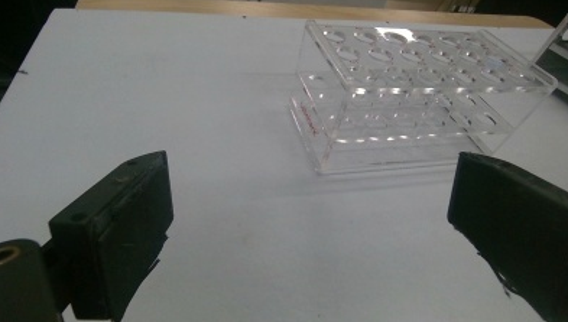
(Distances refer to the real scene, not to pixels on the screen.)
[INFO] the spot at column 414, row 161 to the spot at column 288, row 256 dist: 0.133 m
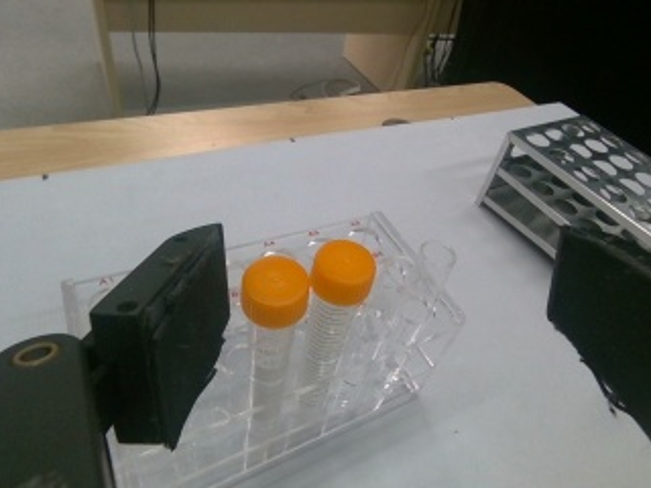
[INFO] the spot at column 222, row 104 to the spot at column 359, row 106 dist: 1.381 m
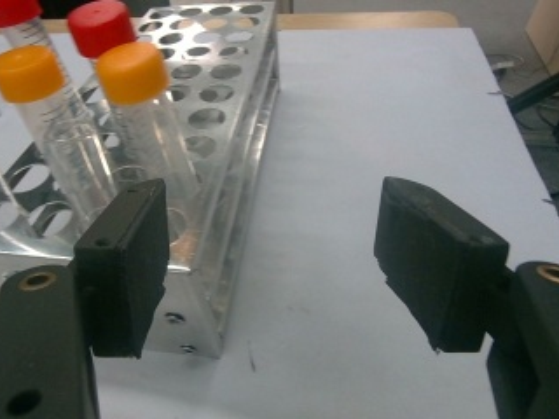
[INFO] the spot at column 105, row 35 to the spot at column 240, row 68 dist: 0.105 m
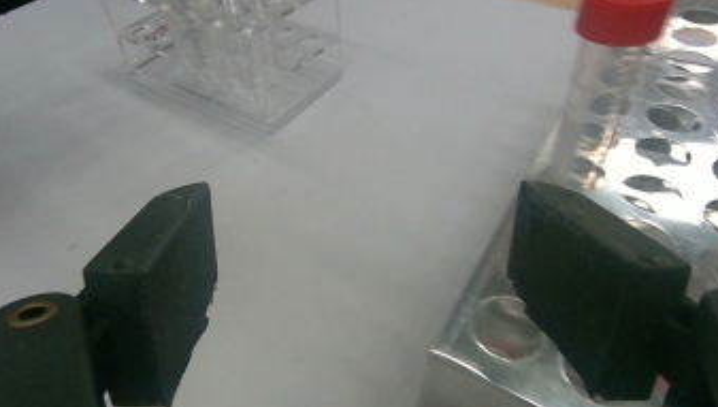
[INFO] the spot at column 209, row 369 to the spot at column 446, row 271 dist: 0.118 m
